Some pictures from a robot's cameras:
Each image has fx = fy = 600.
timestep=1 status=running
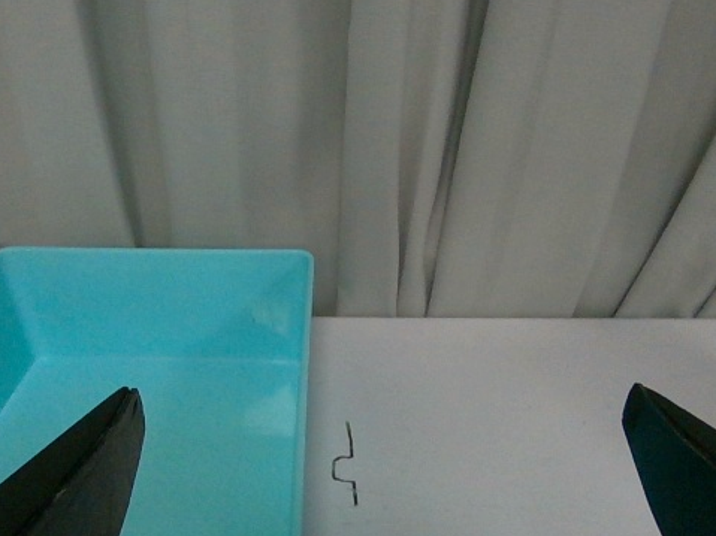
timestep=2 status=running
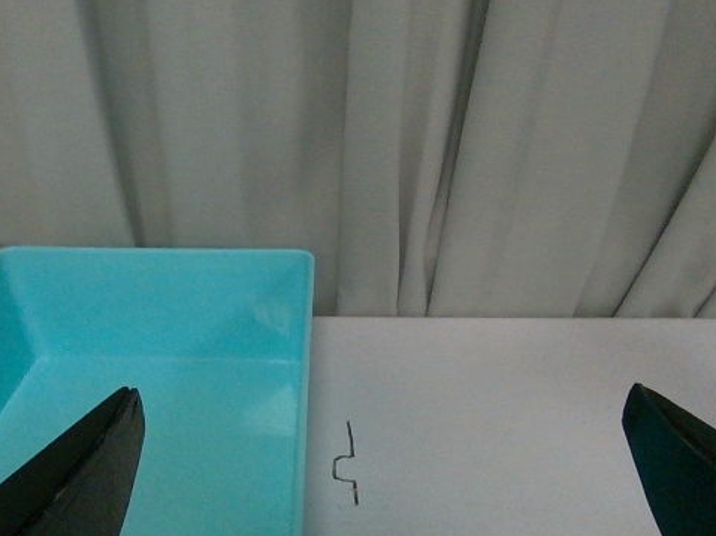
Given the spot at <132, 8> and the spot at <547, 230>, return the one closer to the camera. the spot at <132, 8>
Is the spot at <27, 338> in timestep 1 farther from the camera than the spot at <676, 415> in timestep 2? yes
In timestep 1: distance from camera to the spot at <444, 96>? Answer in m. around 0.43 meters
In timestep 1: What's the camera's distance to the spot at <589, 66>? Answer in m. around 0.41 meters
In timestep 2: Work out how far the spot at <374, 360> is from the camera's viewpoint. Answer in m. around 0.50 meters
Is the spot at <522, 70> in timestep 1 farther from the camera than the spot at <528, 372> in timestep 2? no
